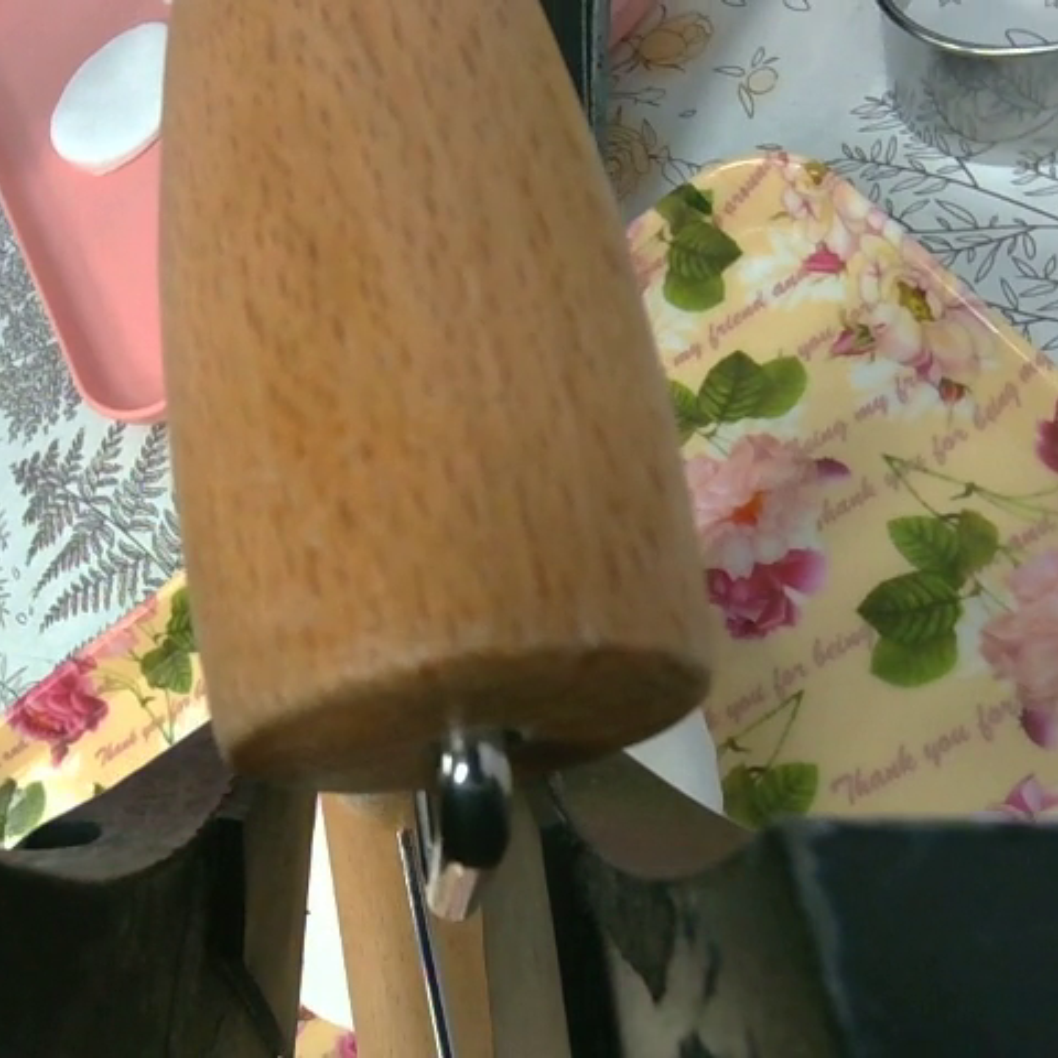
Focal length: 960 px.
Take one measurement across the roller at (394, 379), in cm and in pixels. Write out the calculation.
Real size: about 4.2 cm
Edges: (171, 413), (653, 341)
Size in the image = sqrt((653 - 171)^2 + (413 - 341)^2) = 487 px
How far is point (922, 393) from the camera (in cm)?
19.6
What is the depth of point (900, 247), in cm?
19.3
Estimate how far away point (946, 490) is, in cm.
18.8
